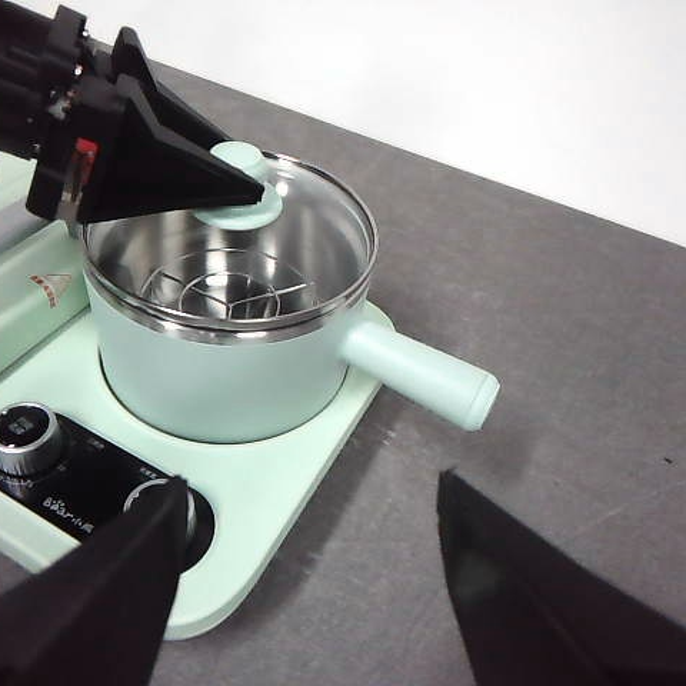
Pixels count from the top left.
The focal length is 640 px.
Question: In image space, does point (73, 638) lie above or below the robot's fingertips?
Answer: Below

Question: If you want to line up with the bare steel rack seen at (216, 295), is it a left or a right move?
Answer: Left

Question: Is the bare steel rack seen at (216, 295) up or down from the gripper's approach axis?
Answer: Down

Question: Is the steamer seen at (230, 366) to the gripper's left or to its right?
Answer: Left

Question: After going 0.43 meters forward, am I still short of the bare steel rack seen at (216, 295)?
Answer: No

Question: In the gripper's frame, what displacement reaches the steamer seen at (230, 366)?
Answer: Left by 0.039 meters, down by 0.051 meters, forward by 0.180 meters

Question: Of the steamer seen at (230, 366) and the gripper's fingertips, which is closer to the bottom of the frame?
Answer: The gripper's fingertips

